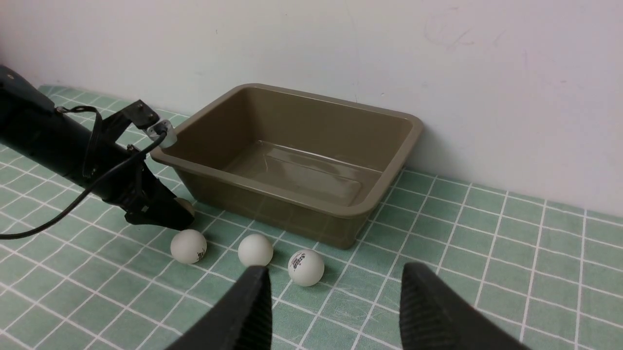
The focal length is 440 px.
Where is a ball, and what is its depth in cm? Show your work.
Pixel: (305, 265)
Opposite edges: (287, 267), (324, 267)
Size in the image = 324 - 287 = 37 px
True size ≈ 4.0 cm
Distance = focal length * true size / size in the image = 440 * 4.0 / 37 = 47.6 cm
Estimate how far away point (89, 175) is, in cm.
46.5
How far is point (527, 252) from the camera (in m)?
0.527
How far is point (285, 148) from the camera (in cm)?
72.1
